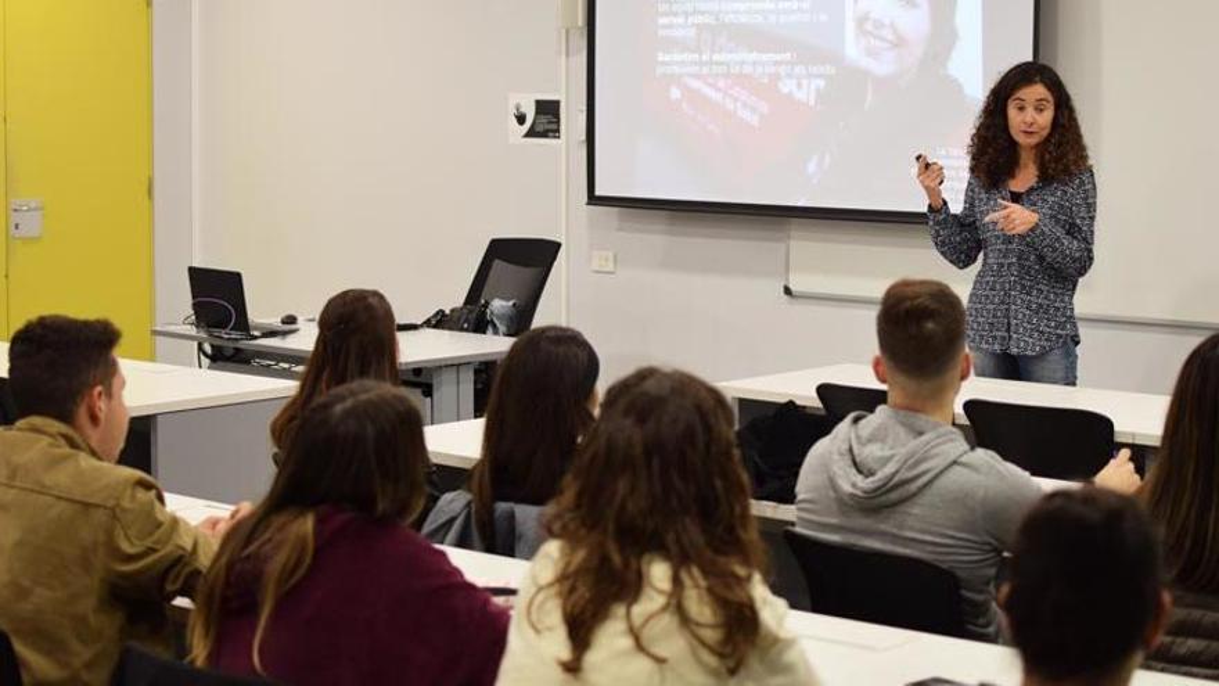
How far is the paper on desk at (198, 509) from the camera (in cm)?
340.2
